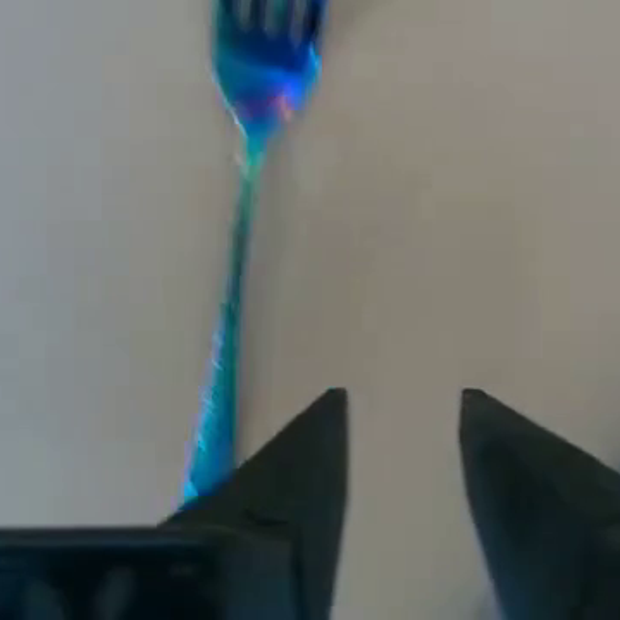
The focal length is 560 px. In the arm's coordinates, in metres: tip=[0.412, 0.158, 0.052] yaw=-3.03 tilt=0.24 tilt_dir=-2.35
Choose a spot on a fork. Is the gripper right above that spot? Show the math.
Fork: at (267, 28)
Spot straight below the gripper: (362, 353)
Offset right in the image ≈ -0.023 m
Offset up in the image ≈ 0.080 m
Image right, in the arm's axes = (cos(yaw), sin(yaw)) = (cos(-3.03), sin(-3.03)) = (-0.994, -0.111)
Image up, in the arm's axes = (-sin(yaw), cos(yaw)) = (0.111, -0.994)
Move = offset right · image right + offset up · image up = -0.023 · (-0.994, -0.111) + 0.080 · (0.111, -0.994) = (0.032, -0.077) m
Target = tip + move = (0.412, 0.158) + (0.032, -0.077) = (0.444, 0.081) m
Distance to move = √(0.032² + (-0.077)²) = 0.083 m
Lined up (within 0.02 m)? 0.083 ≥ 0.02, so no
